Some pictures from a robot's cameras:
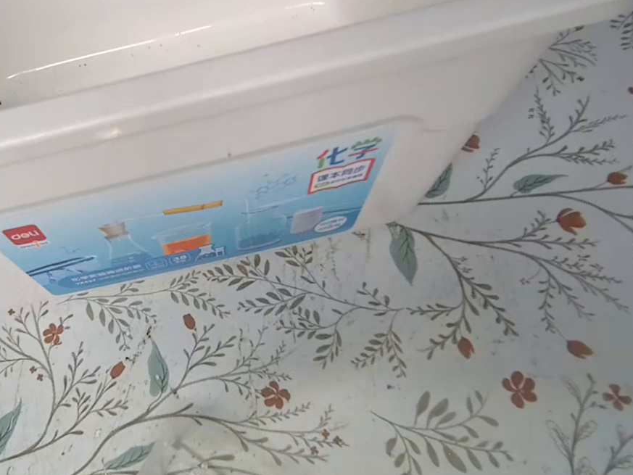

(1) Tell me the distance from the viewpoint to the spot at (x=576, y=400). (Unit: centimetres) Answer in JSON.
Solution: {"value_cm": 29}
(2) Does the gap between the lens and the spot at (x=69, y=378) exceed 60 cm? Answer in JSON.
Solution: {"value": false}
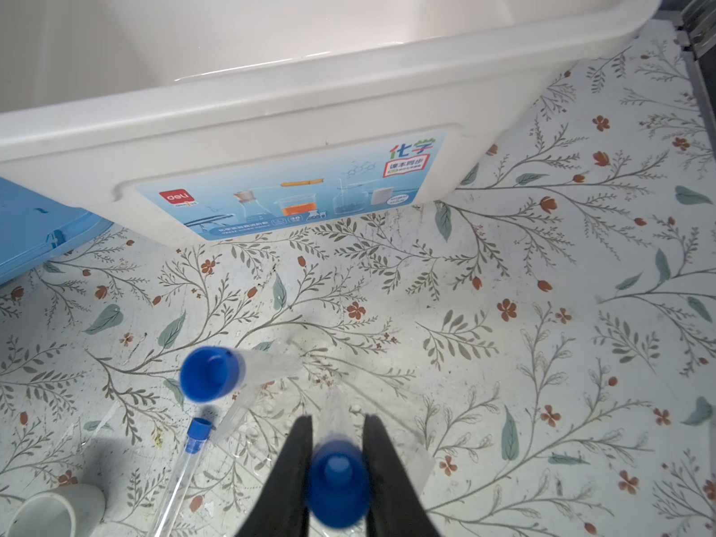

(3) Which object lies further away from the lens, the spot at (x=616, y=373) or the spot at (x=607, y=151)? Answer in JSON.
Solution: {"value": "spot at (x=607, y=151)"}
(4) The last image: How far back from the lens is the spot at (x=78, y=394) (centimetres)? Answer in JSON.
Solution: {"value_cm": 23}
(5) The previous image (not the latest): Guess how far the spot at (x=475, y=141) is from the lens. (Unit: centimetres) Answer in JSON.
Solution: {"value_cm": 36}
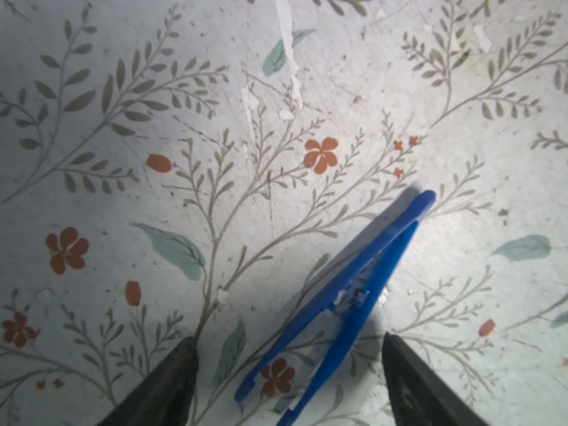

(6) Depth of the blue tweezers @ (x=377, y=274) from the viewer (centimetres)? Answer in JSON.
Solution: {"value_cm": 9}
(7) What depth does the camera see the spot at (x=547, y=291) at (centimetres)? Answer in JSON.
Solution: {"value_cm": 10}
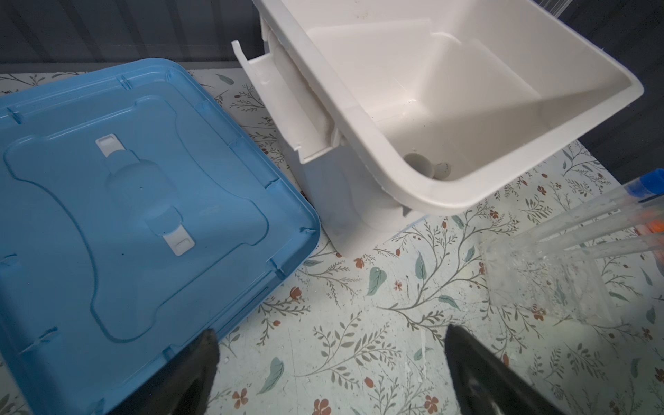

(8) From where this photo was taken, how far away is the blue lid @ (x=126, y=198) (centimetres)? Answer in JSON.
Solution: {"value_cm": 24}
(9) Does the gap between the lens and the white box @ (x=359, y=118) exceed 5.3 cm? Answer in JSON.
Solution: {"value": true}
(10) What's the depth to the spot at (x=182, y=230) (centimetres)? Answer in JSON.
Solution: {"value_cm": 23}
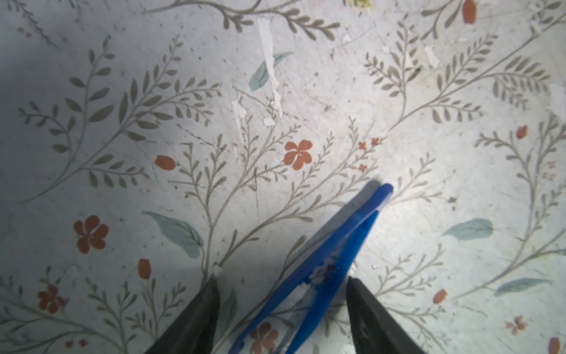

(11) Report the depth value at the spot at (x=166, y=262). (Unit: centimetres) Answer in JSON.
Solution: {"value_cm": 10}
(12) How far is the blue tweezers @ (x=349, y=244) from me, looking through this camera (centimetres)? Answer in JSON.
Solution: {"value_cm": 10}
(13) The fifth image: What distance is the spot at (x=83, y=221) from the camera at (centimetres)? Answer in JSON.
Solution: {"value_cm": 9}
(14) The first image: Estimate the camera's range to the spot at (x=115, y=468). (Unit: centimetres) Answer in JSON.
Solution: {"value_cm": 24}
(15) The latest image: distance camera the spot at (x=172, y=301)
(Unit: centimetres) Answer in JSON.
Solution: {"value_cm": 10}
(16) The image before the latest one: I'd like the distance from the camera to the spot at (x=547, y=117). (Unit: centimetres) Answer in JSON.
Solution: {"value_cm": 29}
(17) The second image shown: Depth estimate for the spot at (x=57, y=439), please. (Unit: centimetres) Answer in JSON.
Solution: {"value_cm": 22}
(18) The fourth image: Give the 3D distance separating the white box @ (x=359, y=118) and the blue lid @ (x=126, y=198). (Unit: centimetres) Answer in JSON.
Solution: {"value_cm": 26}
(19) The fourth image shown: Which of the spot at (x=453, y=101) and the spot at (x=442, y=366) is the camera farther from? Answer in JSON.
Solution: {"value": "spot at (x=453, y=101)"}
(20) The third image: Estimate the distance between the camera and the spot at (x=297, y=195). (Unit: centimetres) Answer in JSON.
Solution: {"value_cm": 10}
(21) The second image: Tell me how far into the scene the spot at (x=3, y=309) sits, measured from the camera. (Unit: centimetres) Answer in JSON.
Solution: {"value_cm": 25}
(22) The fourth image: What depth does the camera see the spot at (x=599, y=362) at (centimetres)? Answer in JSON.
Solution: {"value_cm": 27}
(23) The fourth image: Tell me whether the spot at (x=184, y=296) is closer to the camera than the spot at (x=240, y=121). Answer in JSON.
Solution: {"value": true}
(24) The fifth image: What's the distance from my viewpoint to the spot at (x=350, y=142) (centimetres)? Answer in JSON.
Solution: {"value_cm": 10}
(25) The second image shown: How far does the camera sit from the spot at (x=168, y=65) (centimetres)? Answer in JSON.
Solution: {"value_cm": 29}
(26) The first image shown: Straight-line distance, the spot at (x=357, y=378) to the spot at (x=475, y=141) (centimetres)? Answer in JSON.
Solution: {"value_cm": 17}
